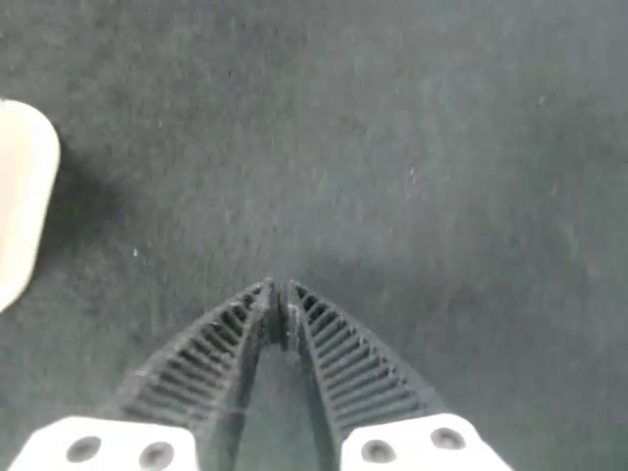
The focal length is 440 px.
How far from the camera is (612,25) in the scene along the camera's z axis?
16.7 cm

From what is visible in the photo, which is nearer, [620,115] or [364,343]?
[364,343]

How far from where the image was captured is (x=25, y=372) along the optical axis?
0.14 m

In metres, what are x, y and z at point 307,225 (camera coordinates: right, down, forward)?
(0.000, -0.001, 0.148)

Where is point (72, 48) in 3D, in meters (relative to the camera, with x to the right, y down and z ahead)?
(-0.083, -0.063, 0.157)

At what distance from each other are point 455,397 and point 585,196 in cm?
8.2

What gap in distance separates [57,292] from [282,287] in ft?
0.23

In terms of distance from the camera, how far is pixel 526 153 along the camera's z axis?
0.511 ft

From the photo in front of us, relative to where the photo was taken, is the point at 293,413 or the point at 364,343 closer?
the point at 364,343

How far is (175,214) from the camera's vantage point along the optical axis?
14.7 cm

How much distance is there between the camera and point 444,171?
0.15 m

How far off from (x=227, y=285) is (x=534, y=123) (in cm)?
12.0

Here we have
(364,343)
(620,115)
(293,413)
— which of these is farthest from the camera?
(620,115)

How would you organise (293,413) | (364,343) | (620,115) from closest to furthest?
(364,343) → (293,413) → (620,115)

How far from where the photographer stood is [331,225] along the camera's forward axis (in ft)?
0.49

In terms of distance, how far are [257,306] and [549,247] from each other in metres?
0.10

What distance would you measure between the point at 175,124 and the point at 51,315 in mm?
73

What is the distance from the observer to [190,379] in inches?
3.46

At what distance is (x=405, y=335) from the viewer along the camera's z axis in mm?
143

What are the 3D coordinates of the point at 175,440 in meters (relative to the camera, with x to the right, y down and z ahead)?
(-0.021, 0.034, 0.072)

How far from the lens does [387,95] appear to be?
0.16 metres

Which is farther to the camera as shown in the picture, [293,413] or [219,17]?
[219,17]

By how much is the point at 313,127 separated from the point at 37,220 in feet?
0.31
